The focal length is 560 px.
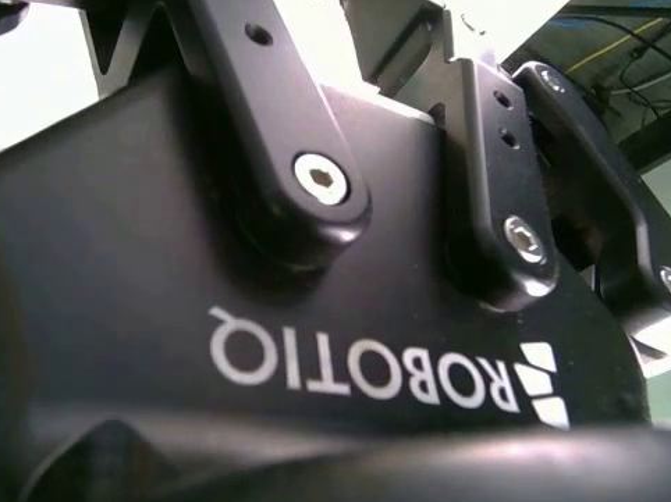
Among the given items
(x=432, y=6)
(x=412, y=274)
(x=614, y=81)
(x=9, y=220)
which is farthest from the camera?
(x=614, y=81)

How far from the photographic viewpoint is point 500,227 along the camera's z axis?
87mm

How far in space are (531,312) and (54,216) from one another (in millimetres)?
73

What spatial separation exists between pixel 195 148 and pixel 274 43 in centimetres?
2.2

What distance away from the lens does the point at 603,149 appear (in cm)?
13.2

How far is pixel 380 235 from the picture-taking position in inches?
3.30

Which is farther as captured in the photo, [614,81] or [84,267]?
[614,81]

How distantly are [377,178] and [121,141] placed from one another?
40 mm

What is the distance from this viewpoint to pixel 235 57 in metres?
0.078

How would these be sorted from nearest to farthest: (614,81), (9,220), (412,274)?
(9,220), (412,274), (614,81)

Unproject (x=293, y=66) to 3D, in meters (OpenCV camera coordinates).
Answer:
(-0.007, -0.028, 0.084)

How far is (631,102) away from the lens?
1324 mm

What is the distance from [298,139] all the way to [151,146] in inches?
0.78

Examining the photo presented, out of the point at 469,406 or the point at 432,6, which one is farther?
the point at 432,6

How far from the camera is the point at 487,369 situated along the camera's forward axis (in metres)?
0.081

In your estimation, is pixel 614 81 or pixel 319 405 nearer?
pixel 319 405

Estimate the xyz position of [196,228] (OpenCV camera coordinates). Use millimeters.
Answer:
(-17, -3, 69)

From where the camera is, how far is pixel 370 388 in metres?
0.069

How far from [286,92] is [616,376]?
0.071 metres

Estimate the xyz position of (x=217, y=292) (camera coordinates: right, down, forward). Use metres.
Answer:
(-0.014, 0.005, 0.065)

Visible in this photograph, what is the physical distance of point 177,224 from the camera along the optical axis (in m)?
0.068

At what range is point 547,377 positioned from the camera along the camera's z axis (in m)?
0.087

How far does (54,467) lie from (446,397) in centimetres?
4.8
